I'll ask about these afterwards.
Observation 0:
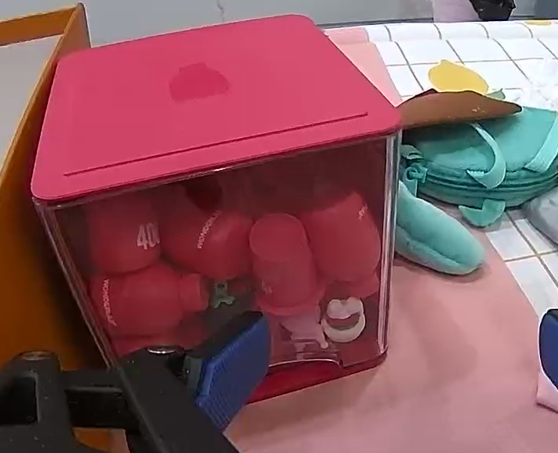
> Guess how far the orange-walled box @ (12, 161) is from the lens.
Maybe 6.5 inches.
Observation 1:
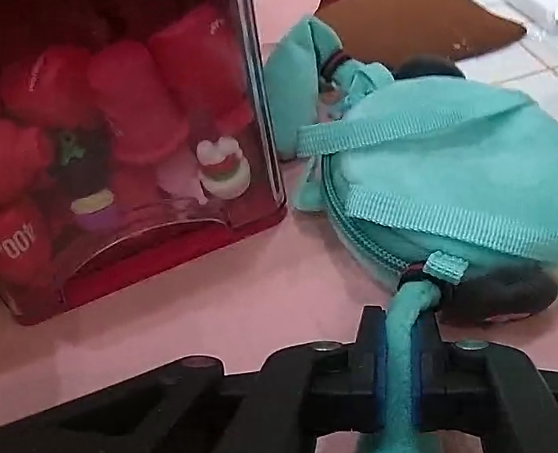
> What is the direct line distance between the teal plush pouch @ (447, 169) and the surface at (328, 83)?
approx 3.2 inches
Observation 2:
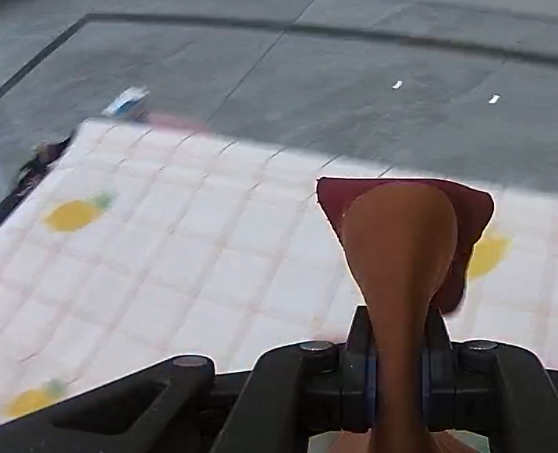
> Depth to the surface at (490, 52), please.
I'd say 48.6 inches.
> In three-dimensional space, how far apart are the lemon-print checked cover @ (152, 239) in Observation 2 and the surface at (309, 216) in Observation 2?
My estimate is 4.8 inches.
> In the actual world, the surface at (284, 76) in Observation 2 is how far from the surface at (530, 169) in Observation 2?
The distance is about 23.5 inches.
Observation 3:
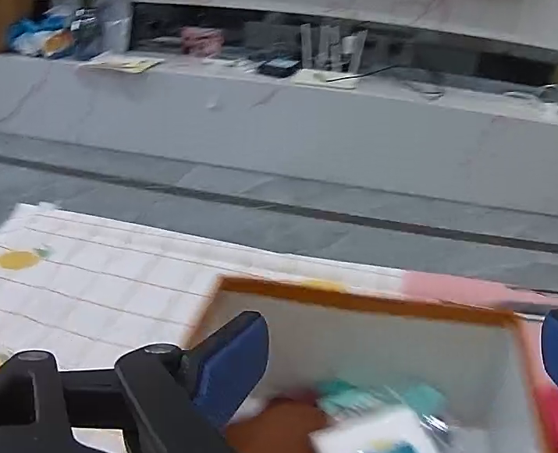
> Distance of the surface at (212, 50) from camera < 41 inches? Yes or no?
no
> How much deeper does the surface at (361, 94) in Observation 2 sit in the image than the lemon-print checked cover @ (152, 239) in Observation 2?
29.7 inches, approximately.
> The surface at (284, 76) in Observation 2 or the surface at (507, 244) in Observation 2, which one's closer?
The surface at (507, 244) in Observation 2 is nearer.
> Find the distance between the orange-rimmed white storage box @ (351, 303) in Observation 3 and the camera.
15.0 inches or so.
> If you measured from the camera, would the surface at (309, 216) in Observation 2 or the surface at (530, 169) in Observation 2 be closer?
Pretty sure it's the surface at (309, 216) in Observation 2.
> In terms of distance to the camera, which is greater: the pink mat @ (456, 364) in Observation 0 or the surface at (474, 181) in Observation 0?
The surface at (474, 181) in Observation 0 is further away.
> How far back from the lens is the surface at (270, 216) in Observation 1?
7.6 inches, roughly.
